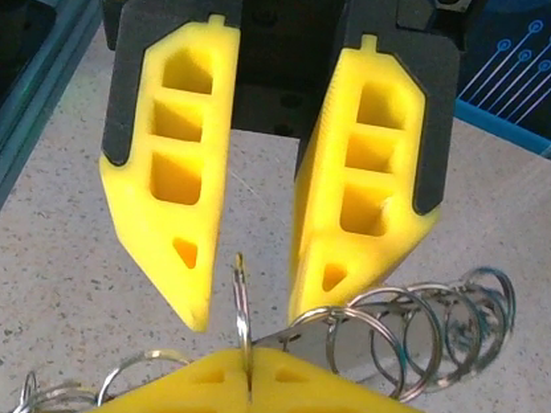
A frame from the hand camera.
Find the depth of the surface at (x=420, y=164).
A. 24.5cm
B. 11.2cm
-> B.
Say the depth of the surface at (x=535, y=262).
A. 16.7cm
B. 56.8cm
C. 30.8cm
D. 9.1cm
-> B.
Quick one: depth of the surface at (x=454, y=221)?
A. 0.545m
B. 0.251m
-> A.
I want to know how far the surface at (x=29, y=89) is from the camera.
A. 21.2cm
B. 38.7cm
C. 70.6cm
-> B.
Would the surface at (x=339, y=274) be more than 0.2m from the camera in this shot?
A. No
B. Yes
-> A.
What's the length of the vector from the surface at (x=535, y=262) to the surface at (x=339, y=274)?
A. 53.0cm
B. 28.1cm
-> A.
